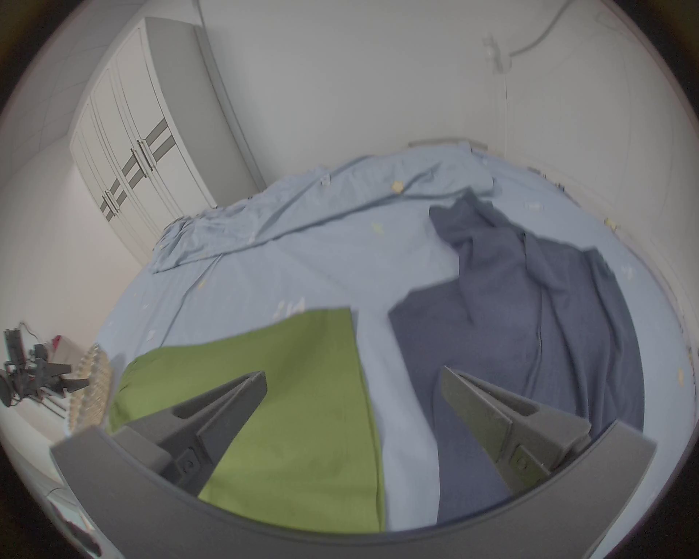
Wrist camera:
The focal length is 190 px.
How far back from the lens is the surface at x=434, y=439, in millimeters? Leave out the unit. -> 119
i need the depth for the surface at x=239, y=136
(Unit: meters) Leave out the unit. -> 1.052
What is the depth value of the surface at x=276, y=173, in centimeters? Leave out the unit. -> 129.2
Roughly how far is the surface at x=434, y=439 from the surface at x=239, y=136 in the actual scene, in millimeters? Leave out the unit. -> 1744
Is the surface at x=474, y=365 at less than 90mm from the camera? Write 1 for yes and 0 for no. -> 0
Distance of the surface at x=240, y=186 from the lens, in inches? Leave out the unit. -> 45.7
